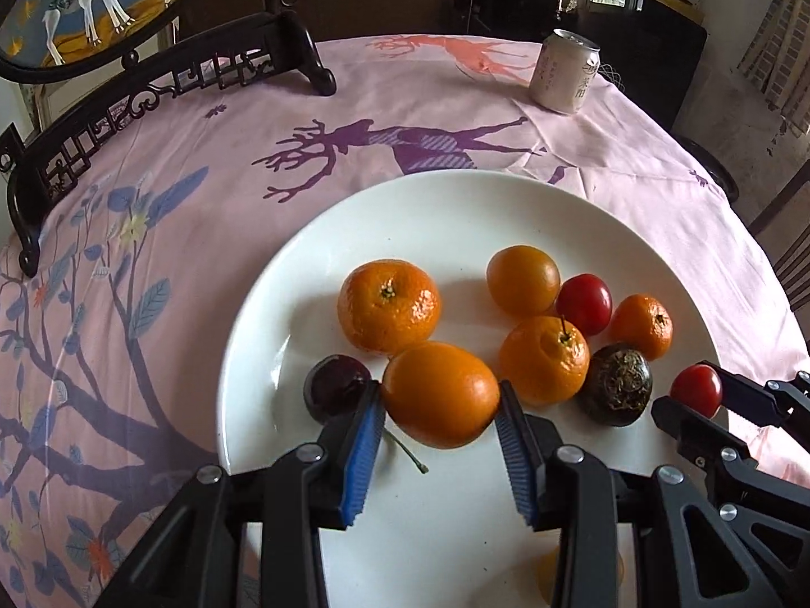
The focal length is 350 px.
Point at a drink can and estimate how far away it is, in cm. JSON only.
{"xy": [565, 71], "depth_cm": 27.9}
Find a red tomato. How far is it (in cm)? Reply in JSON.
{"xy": [585, 304], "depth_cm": 16.1}
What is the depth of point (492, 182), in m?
0.195
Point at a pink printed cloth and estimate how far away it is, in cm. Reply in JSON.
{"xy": [214, 169], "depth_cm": 21.7}
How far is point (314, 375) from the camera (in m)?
0.128
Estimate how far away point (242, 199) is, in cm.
20.1
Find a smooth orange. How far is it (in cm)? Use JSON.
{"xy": [441, 394], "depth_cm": 10.2}
